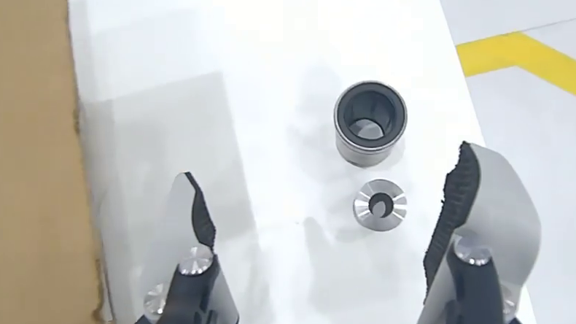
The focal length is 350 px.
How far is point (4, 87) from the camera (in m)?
0.147
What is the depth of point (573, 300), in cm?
82.0
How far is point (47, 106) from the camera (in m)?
0.142
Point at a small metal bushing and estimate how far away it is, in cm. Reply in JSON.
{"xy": [370, 116], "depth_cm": 29.3}
